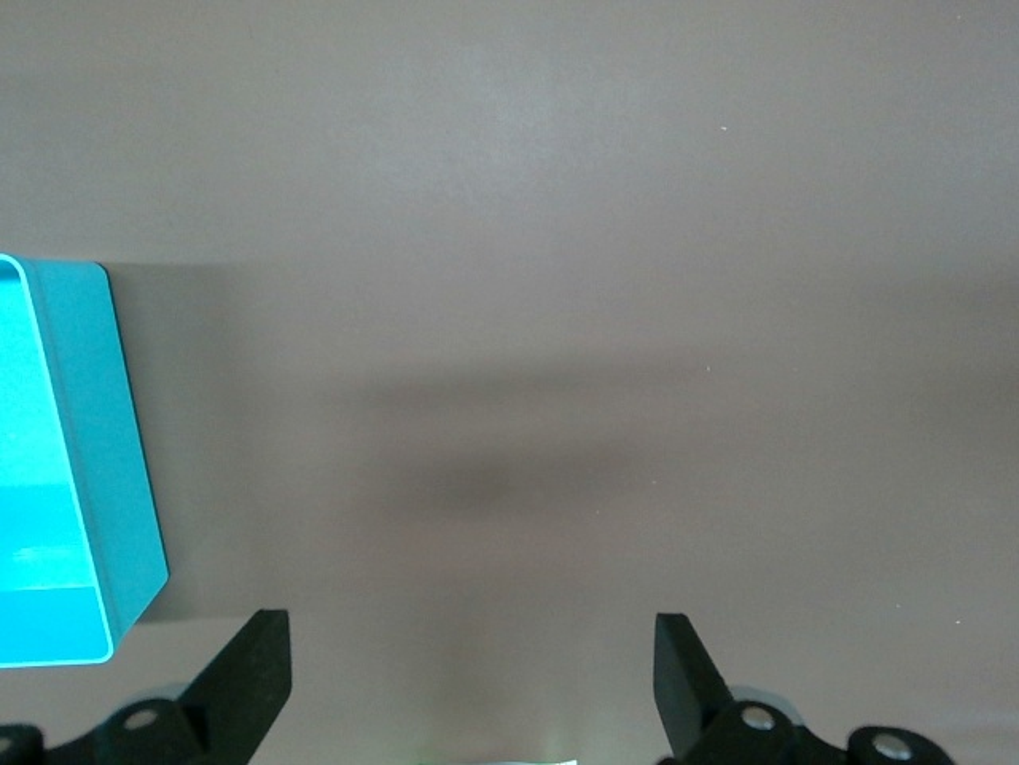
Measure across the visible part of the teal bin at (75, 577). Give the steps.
Actual size ≈ 32.1 cm
Edges: (83, 263), (83, 663)
Apparent size = 663 − 263 = 400 px
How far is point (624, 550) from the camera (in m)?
0.585
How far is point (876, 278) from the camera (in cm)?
51.9
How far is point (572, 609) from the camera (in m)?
0.602
